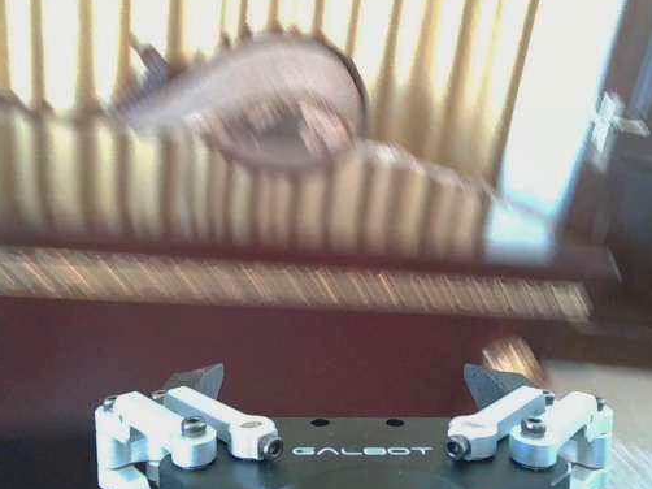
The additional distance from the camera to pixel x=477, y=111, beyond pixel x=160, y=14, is 0.48 meters.
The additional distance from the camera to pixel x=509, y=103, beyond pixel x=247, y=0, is 0.36 meters.
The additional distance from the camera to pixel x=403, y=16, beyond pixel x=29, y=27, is 0.34 meters.
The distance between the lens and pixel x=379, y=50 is 2.46 meters.
